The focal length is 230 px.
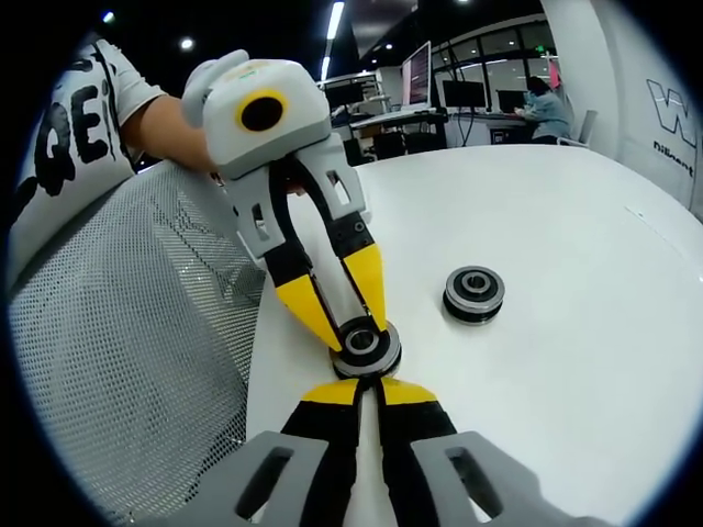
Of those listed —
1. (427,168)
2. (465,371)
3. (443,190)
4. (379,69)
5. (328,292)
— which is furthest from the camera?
(379,69)

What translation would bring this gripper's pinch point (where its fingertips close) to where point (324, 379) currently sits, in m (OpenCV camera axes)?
(-0.027, 0.007, 0.006)

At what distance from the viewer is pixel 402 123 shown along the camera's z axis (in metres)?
0.63

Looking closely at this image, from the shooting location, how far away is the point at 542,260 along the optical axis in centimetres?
16.3

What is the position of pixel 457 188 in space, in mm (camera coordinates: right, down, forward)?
(144, -120, 314)

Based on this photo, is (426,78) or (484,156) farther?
(426,78)

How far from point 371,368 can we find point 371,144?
3.73 m

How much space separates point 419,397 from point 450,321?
0.245ft

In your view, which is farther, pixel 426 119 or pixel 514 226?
pixel 426 119

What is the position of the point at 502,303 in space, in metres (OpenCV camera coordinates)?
(0.093, 0.023, 0.132)

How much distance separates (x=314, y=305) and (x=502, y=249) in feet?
0.57

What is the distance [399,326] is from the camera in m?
0.15

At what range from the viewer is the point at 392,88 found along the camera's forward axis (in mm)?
3662

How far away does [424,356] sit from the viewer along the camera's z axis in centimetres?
13.0

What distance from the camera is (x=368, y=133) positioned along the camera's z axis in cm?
315.0

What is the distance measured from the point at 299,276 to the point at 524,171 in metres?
0.45

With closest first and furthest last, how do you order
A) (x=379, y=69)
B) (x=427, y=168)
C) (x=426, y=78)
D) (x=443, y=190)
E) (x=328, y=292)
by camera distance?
1. (x=328, y=292)
2. (x=443, y=190)
3. (x=427, y=168)
4. (x=426, y=78)
5. (x=379, y=69)

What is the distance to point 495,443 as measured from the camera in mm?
76

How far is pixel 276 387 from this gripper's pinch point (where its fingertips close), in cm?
6.3

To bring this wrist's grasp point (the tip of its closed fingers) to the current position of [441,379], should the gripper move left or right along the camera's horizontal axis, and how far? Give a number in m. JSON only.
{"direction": "right", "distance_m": 0.041}

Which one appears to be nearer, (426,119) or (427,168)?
(427,168)

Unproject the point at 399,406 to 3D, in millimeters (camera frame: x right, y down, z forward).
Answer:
(14, 53, 77)

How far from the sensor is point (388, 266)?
0.675 ft

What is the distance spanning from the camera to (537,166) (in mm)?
357

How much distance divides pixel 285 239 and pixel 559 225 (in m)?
0.28

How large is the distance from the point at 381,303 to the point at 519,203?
0.25 m

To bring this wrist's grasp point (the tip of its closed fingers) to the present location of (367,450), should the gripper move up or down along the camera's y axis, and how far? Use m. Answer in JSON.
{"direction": "down", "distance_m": 0.032}
